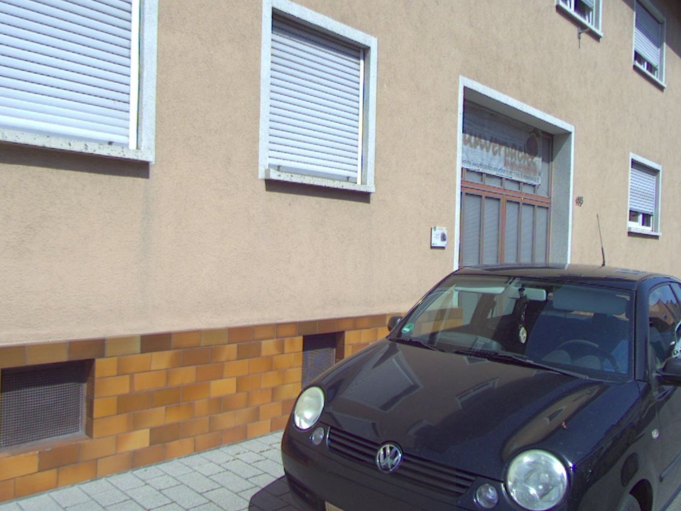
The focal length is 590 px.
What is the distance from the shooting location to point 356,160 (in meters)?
5.59

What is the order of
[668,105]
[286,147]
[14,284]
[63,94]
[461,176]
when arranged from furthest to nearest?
[668,105]
[461,176]
[286,147]
[63,94]
[14,284]

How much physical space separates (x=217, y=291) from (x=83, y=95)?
62.8 inches

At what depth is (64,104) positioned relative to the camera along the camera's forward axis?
11.4 feet

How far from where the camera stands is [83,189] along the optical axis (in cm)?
350

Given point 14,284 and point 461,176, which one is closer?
point 14,284

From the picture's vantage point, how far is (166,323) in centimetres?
396

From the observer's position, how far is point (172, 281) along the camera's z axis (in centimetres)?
401

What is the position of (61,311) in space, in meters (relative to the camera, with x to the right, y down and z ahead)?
(-1.67, 0.32, 3.39)

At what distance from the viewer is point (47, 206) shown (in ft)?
10.9

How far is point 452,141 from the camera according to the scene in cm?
672

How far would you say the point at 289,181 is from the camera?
4.81m

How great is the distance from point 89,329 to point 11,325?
19.0 inches

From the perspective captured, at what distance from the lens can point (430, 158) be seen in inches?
252

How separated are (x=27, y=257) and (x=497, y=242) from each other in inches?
246

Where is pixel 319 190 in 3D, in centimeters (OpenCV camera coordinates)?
(-19, -54, 514)

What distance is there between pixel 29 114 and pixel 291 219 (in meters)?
2.16

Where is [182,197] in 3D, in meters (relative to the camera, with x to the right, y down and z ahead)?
(-1.11, -0.39, 4.06)

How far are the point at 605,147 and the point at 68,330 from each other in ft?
31.0

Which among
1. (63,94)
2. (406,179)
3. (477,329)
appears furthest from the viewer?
(406,179)

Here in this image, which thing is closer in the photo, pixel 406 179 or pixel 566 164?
pixel 406 179

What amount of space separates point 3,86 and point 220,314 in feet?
6.70

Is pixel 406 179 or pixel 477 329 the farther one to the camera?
pixel 406 179
